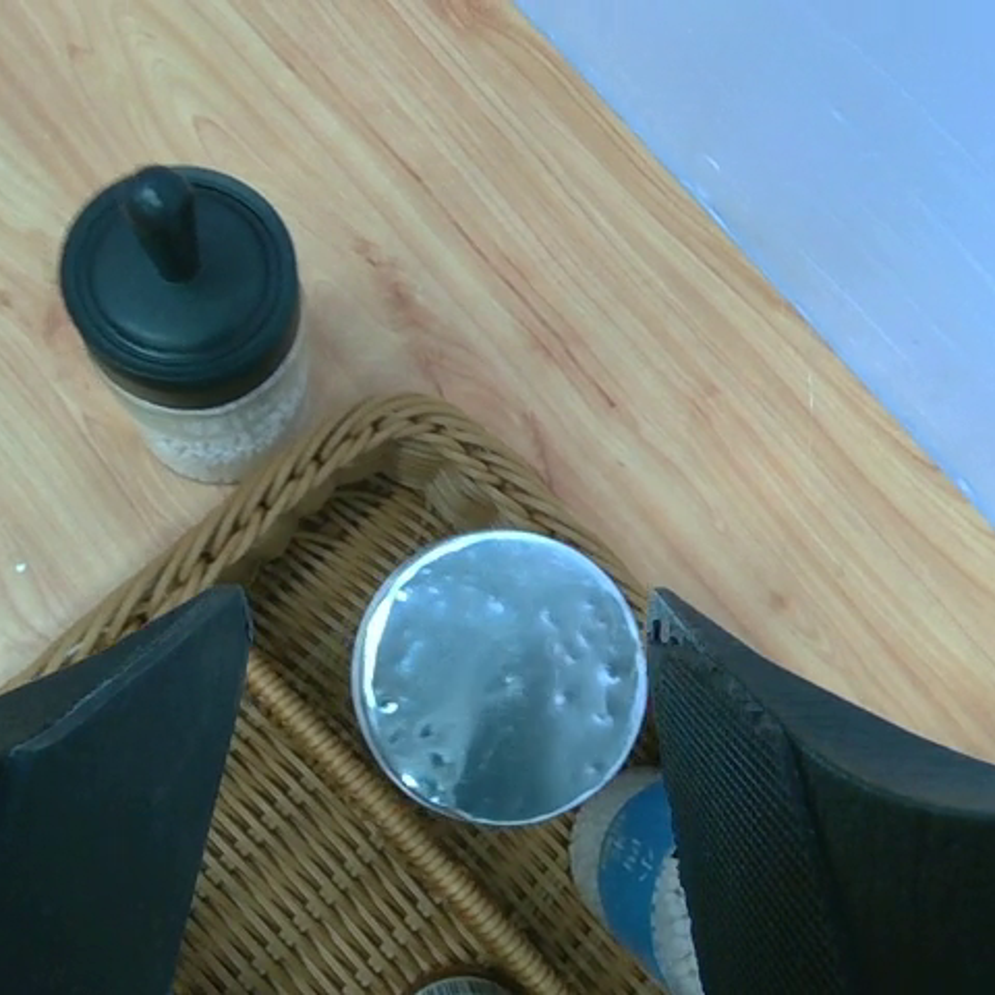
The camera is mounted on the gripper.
Input: Should you shift left or right to be lined up with the black lid?
Output: left
Input: 20 cm forward along the gripper axis — would that still leave it short of the black lid? Yes or no?
Output: no
